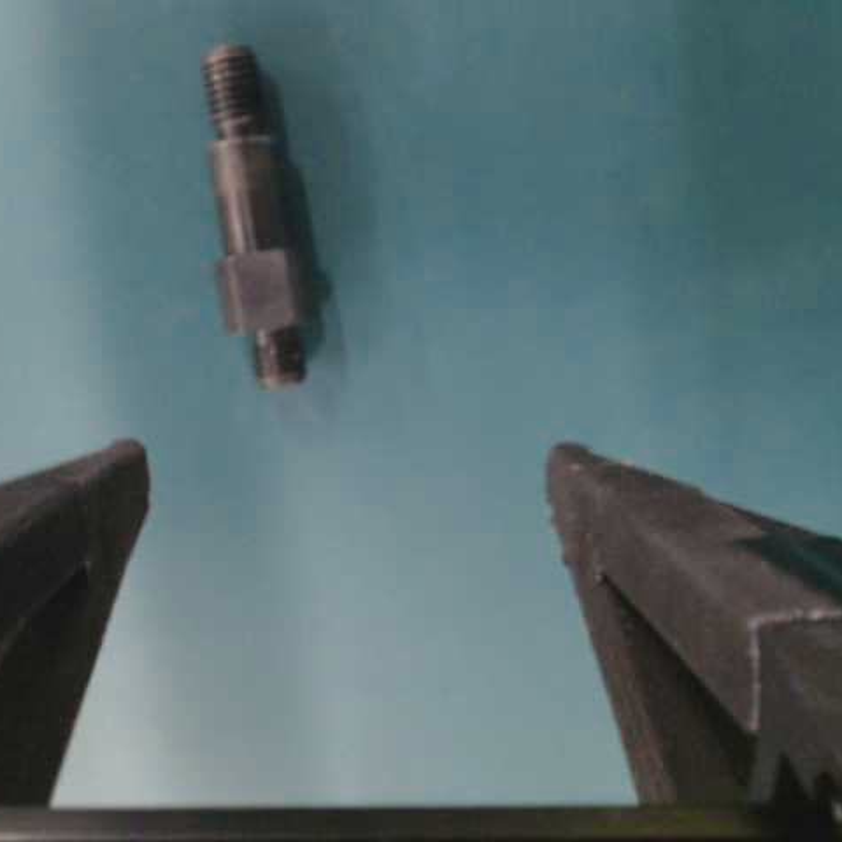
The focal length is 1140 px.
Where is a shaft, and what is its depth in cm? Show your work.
Pixel: (256, 218)
Edges: (238, 46), (270, 388)
Size in pixels = sqrt((270 - 238)^2 + (388 - 46)^2) = 343 px
True size: about 6.6 cm
Distance from the camera = focal length * true size / size in pixels = 1140 * 6.6 / 343 = 21.9 cm
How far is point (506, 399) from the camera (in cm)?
24.0
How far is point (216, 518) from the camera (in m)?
0.244
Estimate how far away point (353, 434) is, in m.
0.241
